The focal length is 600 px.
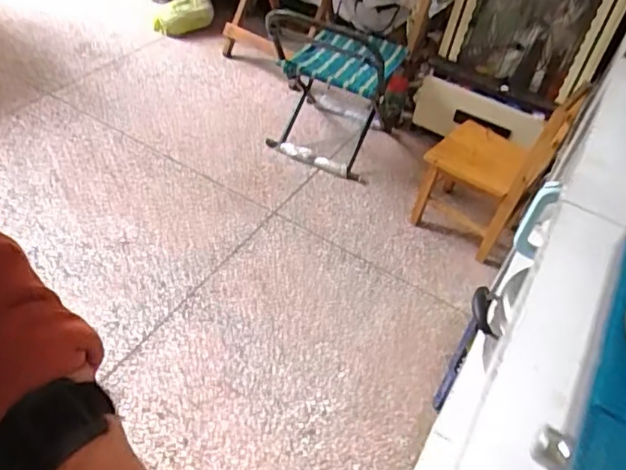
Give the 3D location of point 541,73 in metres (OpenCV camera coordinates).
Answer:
(0.803, -0.569, 2.114)

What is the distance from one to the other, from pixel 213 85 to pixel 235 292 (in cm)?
125.5

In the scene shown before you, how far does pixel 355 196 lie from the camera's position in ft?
7.111

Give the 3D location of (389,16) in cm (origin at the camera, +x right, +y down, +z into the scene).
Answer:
(30.5, -87.3, 237.6)

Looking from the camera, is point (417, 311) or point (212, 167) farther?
point (212, 167)

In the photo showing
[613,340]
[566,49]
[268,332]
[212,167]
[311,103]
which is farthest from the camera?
[311,103]

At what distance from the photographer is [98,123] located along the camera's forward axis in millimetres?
2342

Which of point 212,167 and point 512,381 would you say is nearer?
point 512,381

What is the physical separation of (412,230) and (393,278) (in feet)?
0.908

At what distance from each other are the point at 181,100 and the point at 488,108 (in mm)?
1286

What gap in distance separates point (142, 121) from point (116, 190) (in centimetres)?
43.1

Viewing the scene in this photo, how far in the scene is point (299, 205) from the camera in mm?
2081

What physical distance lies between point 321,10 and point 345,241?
3.816 feet

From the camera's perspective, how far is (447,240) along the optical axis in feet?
6.789

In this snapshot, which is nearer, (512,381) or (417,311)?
(512,381)

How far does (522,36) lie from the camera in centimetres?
203.4

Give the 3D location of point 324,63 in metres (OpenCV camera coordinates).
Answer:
(0.039, -0.606, 2.103)

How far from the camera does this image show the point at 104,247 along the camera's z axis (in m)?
1.831

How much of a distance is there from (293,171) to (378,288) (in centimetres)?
62.5

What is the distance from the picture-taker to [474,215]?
7.292ft

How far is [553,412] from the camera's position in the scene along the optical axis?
50.2 centimetres

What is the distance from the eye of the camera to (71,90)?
99.17 inches

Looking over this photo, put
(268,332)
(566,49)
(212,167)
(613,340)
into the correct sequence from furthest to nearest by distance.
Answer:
(212,167) → (566,49) → (268,332) → (613,340)
